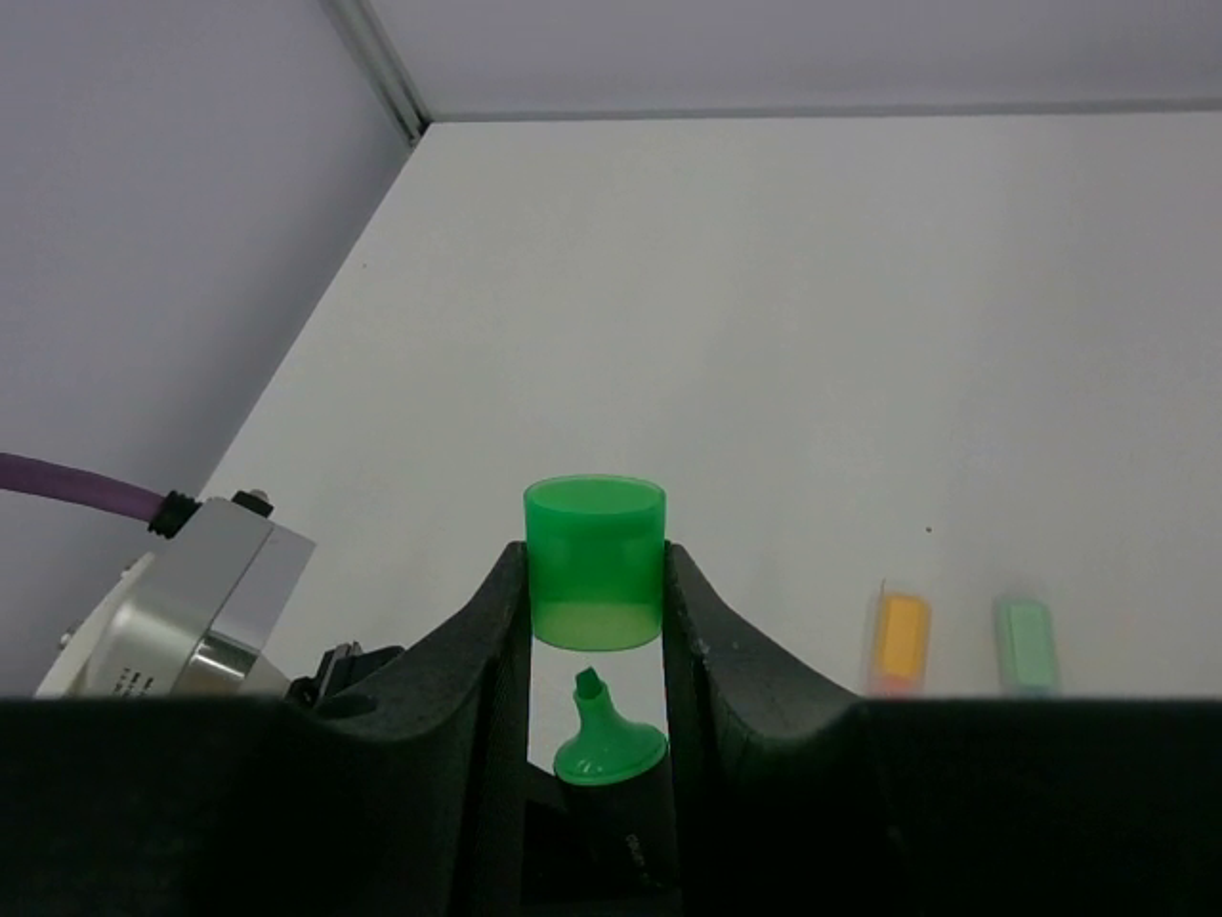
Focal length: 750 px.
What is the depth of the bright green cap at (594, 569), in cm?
14.2
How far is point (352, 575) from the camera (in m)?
0.521
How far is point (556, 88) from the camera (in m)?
0.724
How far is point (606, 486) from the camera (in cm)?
14.4
